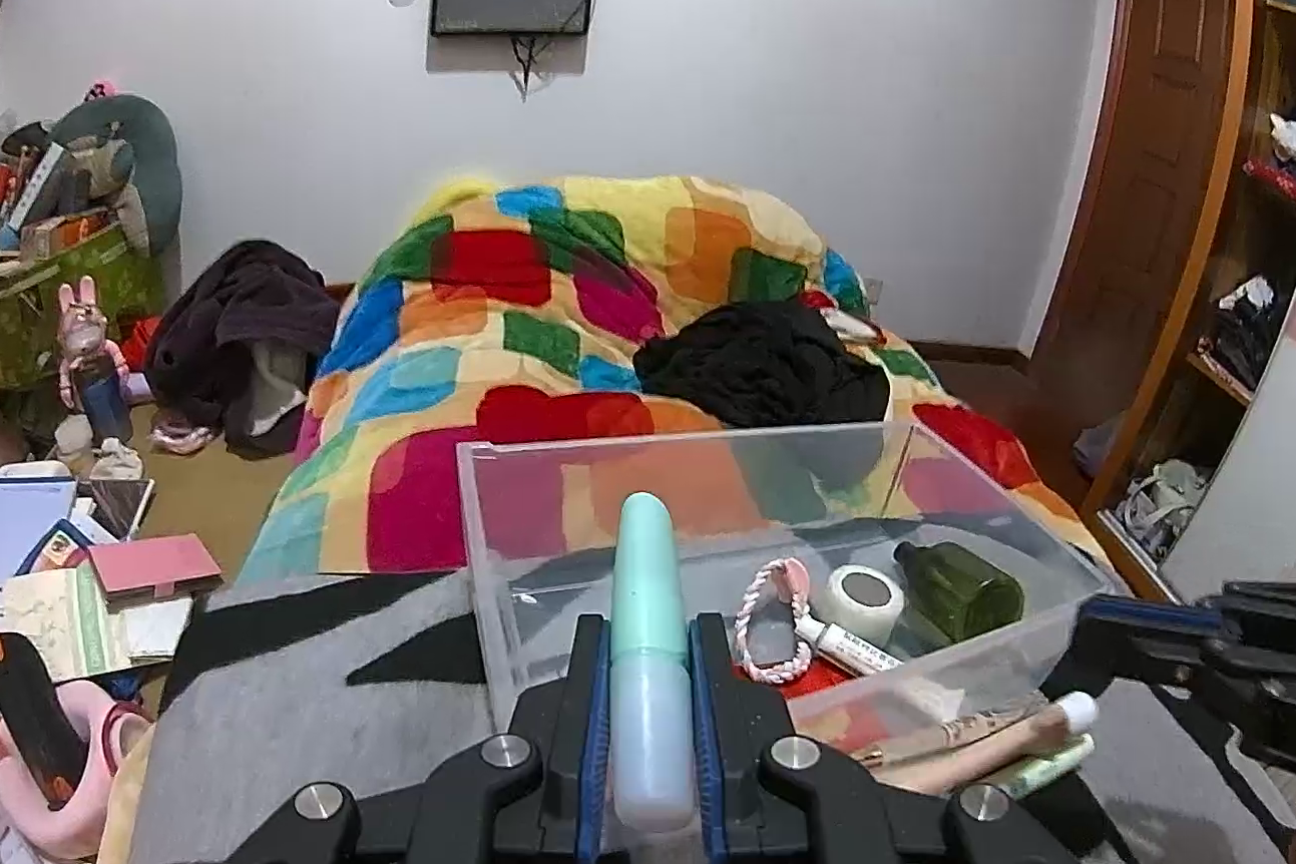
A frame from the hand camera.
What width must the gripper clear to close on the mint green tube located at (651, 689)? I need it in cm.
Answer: 1.3 centimetres
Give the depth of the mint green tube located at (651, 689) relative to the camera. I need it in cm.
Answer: 9.8 centimetres
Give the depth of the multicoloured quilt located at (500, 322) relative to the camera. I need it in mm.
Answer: 701 millimetres
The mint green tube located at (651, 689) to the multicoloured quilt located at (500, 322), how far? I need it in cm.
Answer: 66.8 centimetres
